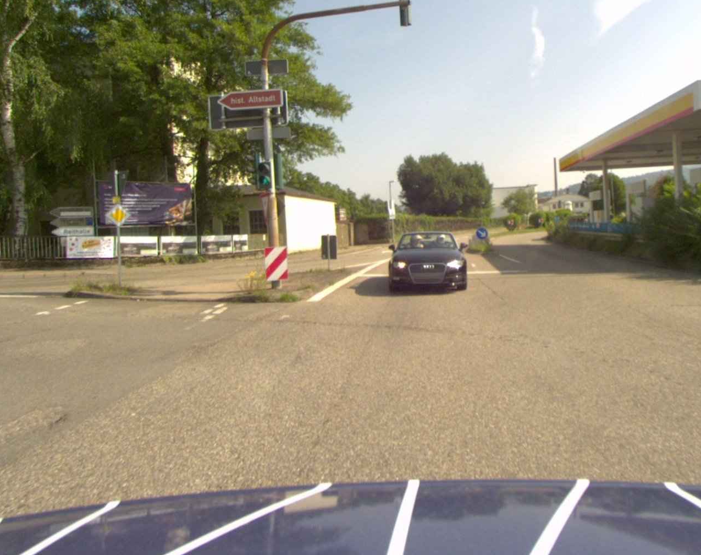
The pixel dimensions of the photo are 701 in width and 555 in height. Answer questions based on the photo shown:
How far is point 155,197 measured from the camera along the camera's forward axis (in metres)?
20.6

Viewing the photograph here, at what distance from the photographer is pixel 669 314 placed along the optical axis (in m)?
8.18

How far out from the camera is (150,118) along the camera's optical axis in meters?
18.2

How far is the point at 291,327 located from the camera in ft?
28.8

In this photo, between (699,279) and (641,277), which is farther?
(641,277)

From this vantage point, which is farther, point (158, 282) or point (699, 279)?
point (158, 282)

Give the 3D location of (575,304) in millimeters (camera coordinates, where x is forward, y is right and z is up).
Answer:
(9686, 4591, -547)

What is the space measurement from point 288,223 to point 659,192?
41564mm

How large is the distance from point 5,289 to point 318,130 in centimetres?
1149

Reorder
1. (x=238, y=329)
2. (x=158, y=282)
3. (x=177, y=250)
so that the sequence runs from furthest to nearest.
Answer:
(x=177, y=250) → (x=158, y=282) → (x=238, y=329)

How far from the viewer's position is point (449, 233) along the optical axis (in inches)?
2606

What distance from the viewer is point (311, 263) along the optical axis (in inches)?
901

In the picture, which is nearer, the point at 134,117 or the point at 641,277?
the point at 641,277

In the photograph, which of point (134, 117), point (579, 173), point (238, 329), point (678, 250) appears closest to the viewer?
point (238, 329)

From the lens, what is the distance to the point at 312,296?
456 inches

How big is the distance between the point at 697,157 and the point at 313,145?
855 inches

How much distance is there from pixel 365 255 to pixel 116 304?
1735 cm

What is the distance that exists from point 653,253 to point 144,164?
25.7 m

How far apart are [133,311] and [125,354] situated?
3519 mm

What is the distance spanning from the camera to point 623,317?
8.24m

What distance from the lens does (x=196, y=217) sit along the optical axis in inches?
914

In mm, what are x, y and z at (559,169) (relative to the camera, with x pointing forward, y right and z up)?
(31244, 14044, 7140)

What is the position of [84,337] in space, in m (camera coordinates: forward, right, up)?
(8.64, -4.08, -0.88)
